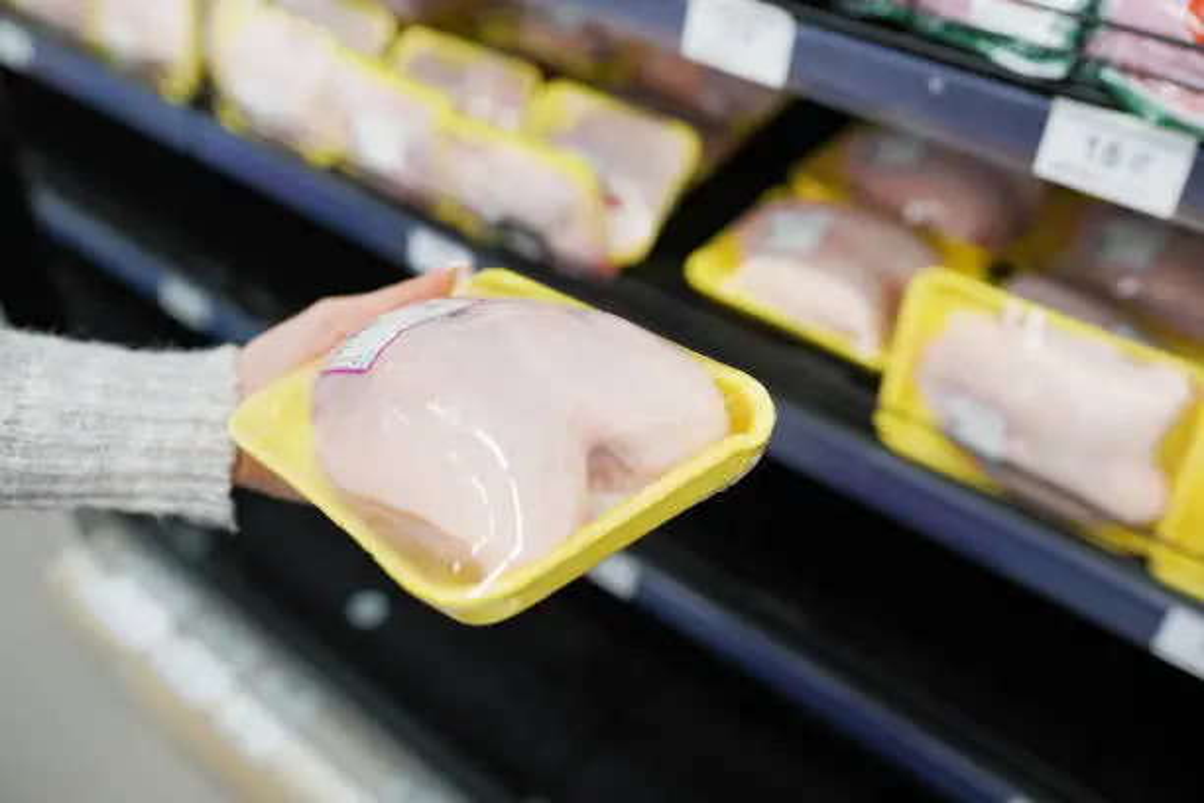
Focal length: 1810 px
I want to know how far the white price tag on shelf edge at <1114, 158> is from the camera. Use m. 0.902 metres
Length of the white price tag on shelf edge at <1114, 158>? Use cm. 7.5 centimetres
